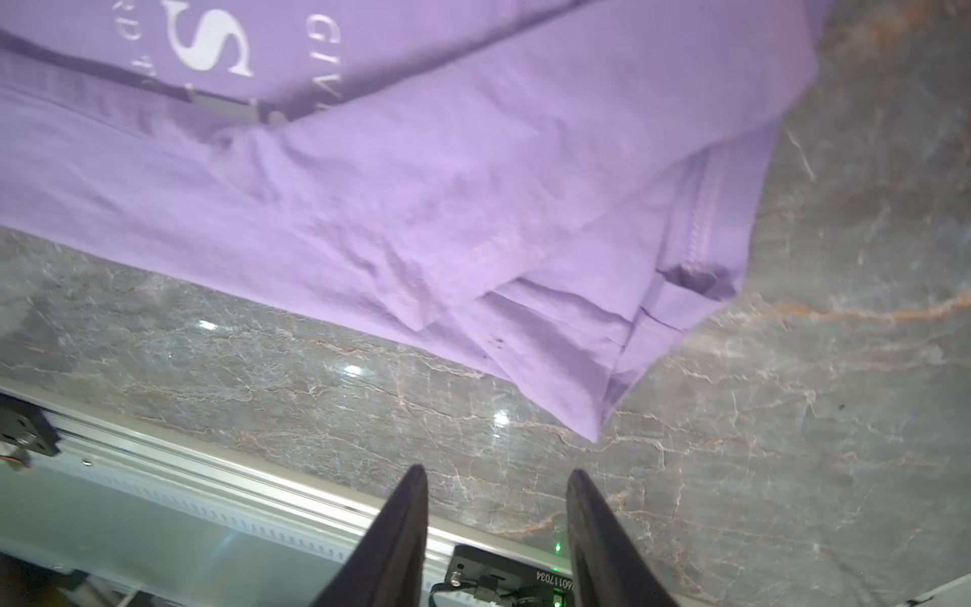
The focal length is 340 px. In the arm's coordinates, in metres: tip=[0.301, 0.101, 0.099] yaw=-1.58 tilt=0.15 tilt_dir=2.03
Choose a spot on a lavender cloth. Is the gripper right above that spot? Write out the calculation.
Lavender cloth: pixel (473, 180)
Going straight down, the gripper lands at: (518, 310)
Gap right in the image ~ -0.021 m
Gap up in the image ~ 0.059 m
Image right, in the arm's axes = (cos(yaw), sin(yaw)) = (cos(-1.58), sin(-1.58)) = (-0.009, -1.000)
Image up, in the arm's axes = (-sin(yaw), cos(yaw)) = (1.000, -0.009)
Move = gap right * image right + gap up * image up = -0.021 * (-0.009, -1.000) + 0.059 * (1.000, -0.009) = (0.059, 0.020) m
New position = tip + move = (0.301, 0.101) + (0.059, 0.020) = (0.360, 0.121) m
Length of the move = sqrt(0.059**2 + 0.020**2) = 0.062 m
Lined up (within 0.02 m)? 0.062 >= 0.02, so no
